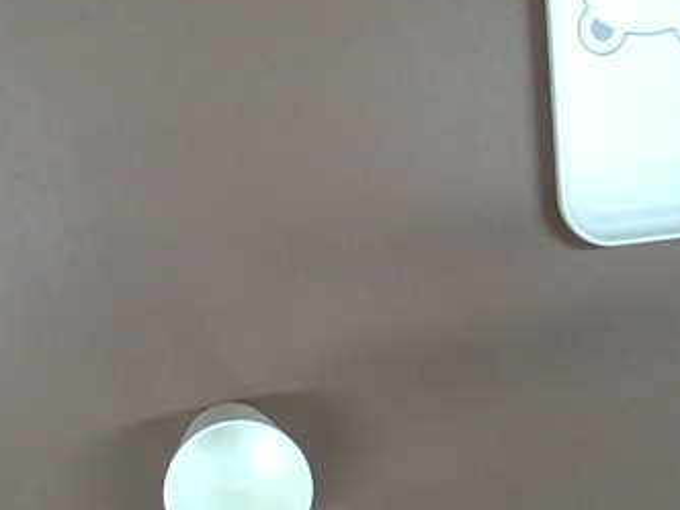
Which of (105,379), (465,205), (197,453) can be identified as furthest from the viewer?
(465,205)

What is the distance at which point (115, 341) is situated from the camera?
0.464 m

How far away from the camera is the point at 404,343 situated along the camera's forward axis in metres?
0.497

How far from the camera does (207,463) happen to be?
0.400 meters

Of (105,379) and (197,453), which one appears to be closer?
(197,453)

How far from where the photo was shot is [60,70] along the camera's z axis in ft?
1.477

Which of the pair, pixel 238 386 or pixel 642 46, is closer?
pixel 238 386

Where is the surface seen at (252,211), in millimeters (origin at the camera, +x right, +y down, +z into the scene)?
(-53, -25, 475)

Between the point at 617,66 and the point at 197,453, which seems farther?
the point at 617,66

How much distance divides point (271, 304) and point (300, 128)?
0.350 ft

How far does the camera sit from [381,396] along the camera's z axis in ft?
1.629

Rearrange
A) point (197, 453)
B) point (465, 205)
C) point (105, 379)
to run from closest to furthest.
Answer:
point (197, 453) < point (105, 379) < point (465, 205)

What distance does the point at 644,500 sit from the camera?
1.752 ft

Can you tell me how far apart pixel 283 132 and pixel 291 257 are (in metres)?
0.074

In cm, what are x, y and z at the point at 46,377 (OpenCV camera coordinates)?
(-17.5, 7.3, 45.8)

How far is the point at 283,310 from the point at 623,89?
0.251 meters

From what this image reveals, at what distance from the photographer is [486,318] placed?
50.6 cm

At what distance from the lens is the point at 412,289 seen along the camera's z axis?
496 millimetres

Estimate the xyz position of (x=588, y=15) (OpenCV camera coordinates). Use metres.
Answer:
(0.150, -0.145, 0.504)

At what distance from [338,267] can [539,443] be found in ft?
0.578

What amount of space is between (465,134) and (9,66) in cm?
27.1

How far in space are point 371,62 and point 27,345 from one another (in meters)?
0.264

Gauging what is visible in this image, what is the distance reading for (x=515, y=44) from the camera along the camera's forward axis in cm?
49.9
